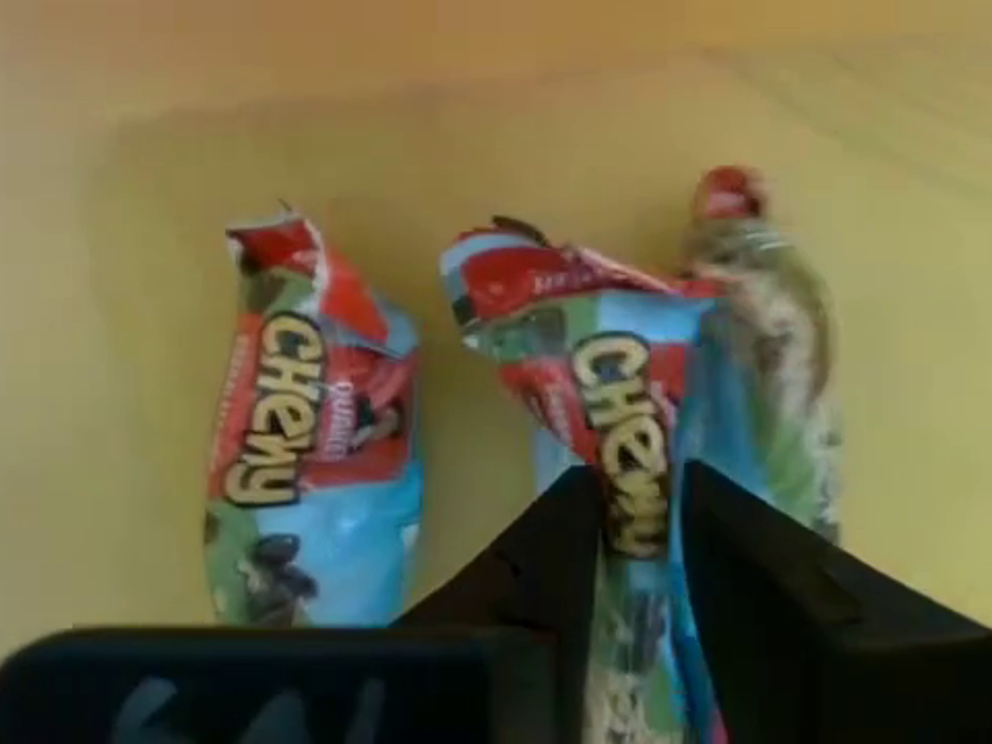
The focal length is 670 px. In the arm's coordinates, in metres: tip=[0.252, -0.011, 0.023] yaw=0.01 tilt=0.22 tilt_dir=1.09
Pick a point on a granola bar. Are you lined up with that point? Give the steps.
Granola bar: pixel (621, 406)
Going straight down, the gripper lands at: (635, 487)
Gap right in the image ≈ -0.004 m
Gap up in the image ≈ 0.015 m
Image right, in the arm's axes = (cos(yaw), sin(yaw)) = (cos(0.01), sin(0.01)) = (1.000, 0.010)
Image up, in the arm's axes = (-sin(yaw), cos(yaw)) = (-0.010, 1.000)
Move = gap right · image right + gap up · image up = -0.004 · (1.000, 0.010) + 0.015 · (-0.010, 1.000) = (-0.004, 0.015) m
Target = tip + move = (0.252, -0.011) + (-0.004, 0.015) = (0.248, 0.004) m
Distance to move = √((-0.004)² + 0.015²) = 0.016 m
Lined up (within 0.02 m)? 0.016 < 0.02, so yes
